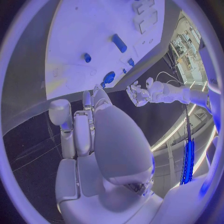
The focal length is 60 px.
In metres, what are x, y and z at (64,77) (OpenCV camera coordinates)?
(-0.120, -0.074, 0.135)

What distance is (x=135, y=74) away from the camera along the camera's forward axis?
0.523 meters

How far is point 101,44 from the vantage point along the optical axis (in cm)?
11.8

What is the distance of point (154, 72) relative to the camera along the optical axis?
1.909 ft

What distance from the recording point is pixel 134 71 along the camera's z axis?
432mm

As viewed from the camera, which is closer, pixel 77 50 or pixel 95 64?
pixel 77 50

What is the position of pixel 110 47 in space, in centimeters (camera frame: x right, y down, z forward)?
(0.3, -14.3, 14.2)

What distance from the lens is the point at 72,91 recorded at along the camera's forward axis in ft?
0.677

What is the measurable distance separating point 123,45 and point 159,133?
4.036 ft

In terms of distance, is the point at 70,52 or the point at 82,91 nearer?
the point at 70,52

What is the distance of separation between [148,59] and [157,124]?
2.825ft

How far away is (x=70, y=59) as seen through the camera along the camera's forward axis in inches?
4.10

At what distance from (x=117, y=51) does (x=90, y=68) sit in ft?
0.320

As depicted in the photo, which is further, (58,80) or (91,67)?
(91,67)

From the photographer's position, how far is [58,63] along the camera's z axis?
92mm

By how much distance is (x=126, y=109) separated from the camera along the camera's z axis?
0.993m

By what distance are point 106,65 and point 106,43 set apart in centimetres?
8.4
